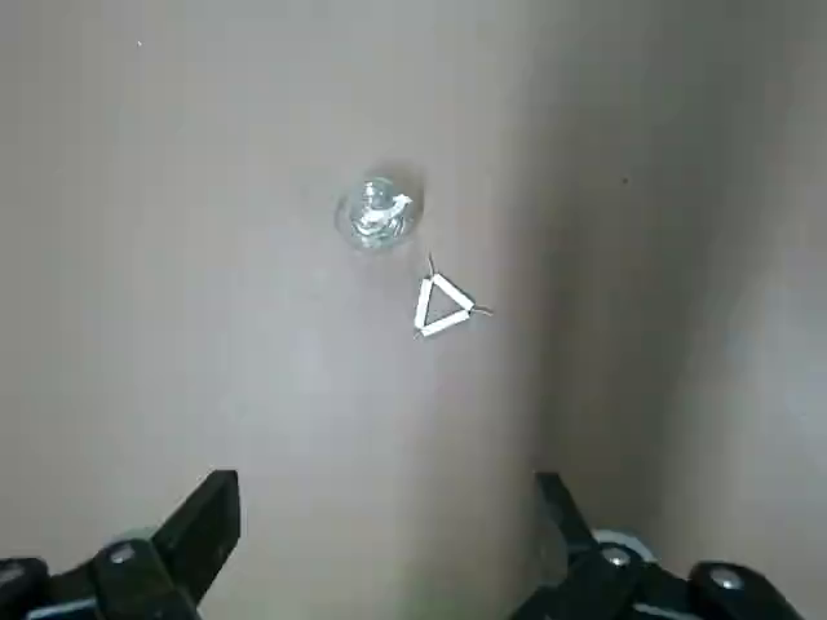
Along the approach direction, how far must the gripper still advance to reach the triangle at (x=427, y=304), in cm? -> Close to 42.5 centimetres.
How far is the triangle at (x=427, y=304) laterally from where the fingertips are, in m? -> Maybe 0.014 metres right.
